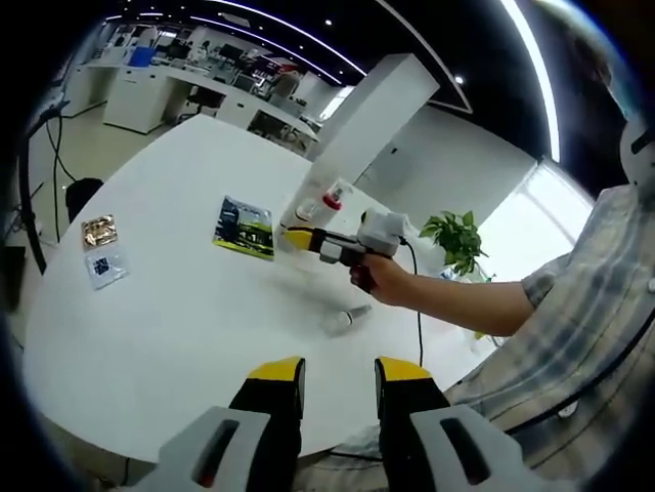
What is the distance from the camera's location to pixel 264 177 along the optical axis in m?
0.598

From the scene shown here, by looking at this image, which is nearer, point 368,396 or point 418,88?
point 368,396

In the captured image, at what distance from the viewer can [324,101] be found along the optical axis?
4.941m

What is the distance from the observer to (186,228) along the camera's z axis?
29.2 centimetres

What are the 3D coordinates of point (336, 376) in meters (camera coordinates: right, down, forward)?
(-0.002, 0.172, 0.287)

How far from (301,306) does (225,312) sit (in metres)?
0.130

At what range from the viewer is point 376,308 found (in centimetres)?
48.7

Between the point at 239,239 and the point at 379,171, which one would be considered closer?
the point at 239,239

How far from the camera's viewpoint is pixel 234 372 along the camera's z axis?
0.204 m

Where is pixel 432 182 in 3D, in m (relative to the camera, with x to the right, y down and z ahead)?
(1.364, -1.096, 2.757)

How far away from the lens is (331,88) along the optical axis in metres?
4.717

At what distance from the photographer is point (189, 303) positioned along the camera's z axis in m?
0.222

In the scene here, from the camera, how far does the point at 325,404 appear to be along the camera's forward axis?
24.3 centimetres

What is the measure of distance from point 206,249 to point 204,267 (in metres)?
0.036

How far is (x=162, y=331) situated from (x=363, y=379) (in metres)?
0.300

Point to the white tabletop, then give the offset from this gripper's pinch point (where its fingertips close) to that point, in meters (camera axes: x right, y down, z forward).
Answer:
[184, 308], offset (-0.185, 0.009, 0.089)

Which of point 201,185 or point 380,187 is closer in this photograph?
point 201,185

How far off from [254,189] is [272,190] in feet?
0.230
